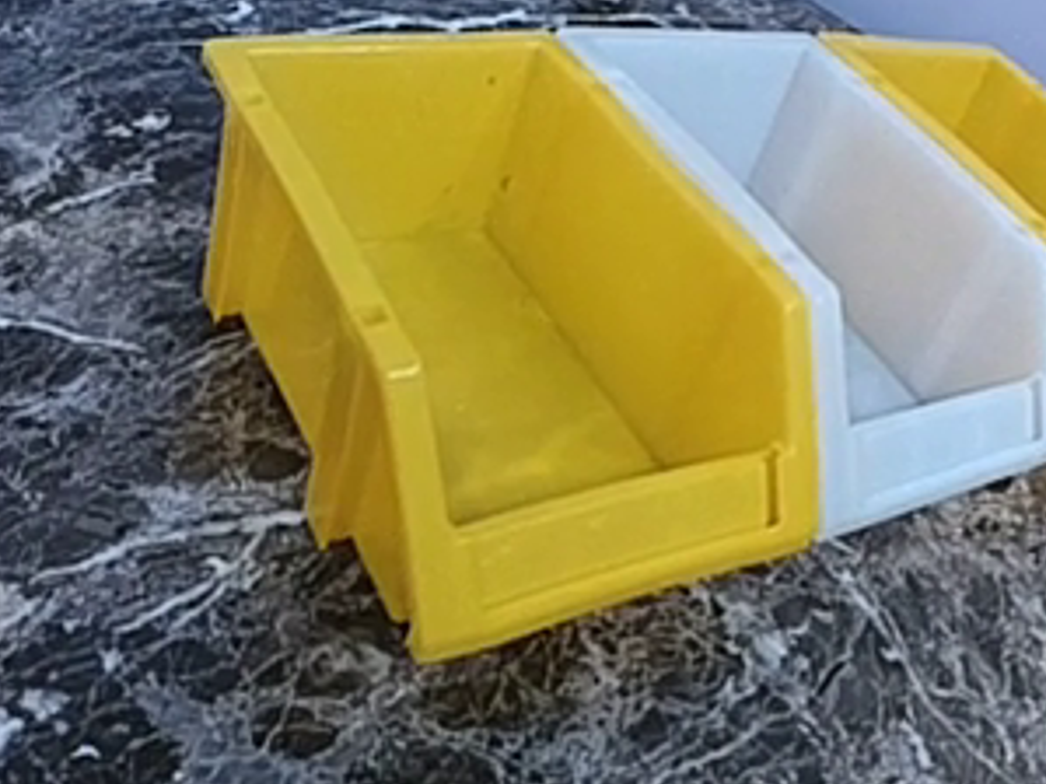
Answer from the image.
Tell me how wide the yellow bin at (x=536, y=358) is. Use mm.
Roughly 134 mm.
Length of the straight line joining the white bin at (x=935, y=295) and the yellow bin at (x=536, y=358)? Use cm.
I get 14.4 cm.
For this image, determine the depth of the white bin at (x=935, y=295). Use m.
About 0.397 m.
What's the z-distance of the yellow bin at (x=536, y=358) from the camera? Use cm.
Approximately 37.9 cm.
